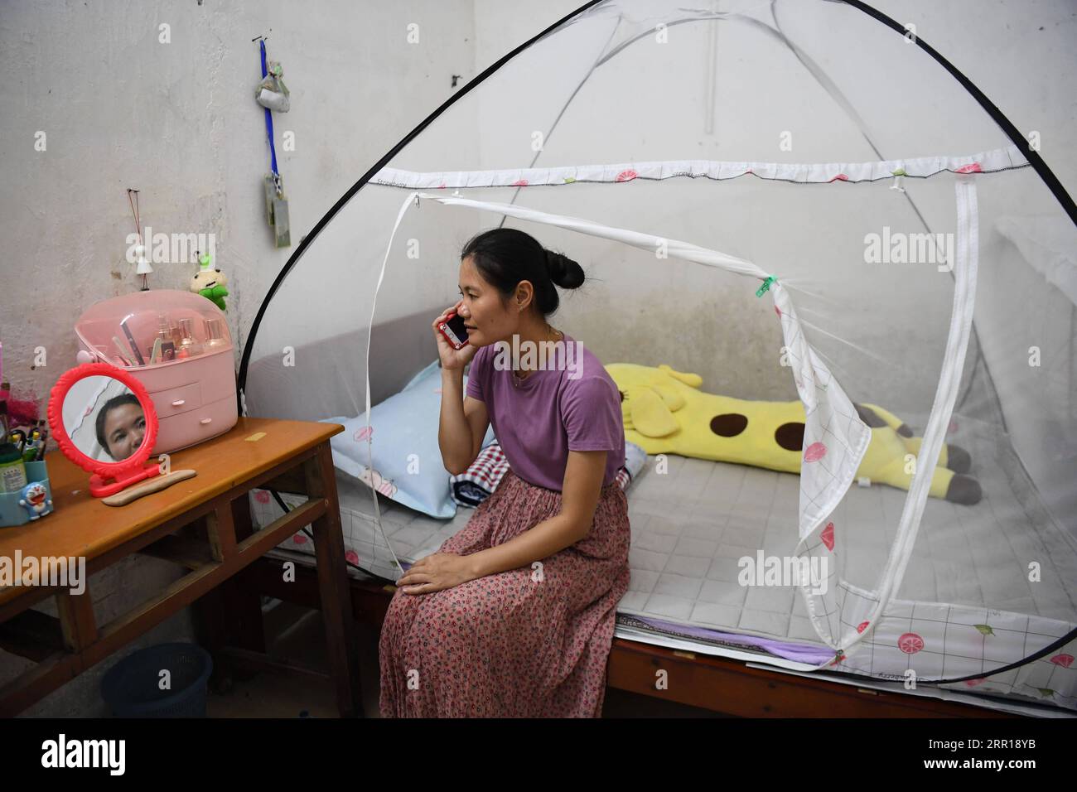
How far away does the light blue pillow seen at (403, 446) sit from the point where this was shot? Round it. 2.3 m.
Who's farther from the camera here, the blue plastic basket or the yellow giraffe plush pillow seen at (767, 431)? The yellow giraffe plush pillow.
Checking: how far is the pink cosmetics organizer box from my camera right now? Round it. 1.8 m.
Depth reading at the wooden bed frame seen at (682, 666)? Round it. 1.9 m.
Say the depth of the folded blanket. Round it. 2.3 m.
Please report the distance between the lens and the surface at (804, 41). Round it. 2.3 m.
